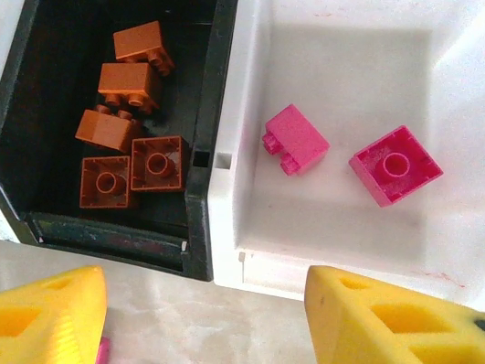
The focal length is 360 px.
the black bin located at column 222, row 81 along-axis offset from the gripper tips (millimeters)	90
